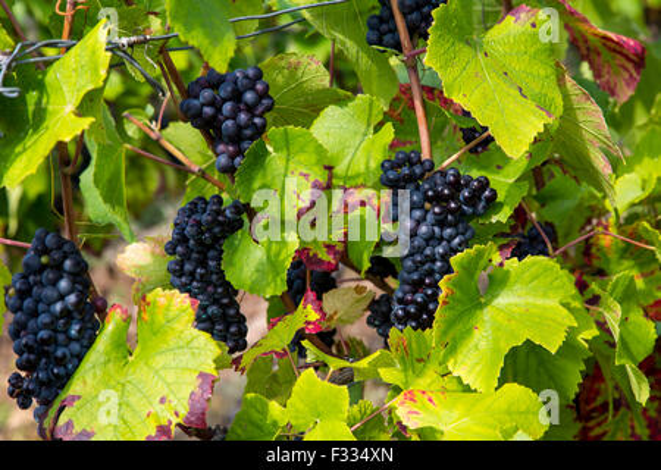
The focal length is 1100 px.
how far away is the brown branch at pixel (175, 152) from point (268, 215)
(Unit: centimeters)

9.9 cm

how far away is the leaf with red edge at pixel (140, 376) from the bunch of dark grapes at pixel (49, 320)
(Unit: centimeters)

7.5 cm

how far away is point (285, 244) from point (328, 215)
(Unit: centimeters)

4.9 cm

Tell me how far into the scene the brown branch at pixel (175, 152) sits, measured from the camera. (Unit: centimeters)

87.4 cm

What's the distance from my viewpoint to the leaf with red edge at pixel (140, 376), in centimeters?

77.4 cm

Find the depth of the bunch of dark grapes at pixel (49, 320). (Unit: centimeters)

77.4 cm

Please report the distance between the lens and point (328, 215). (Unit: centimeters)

86.0 cm

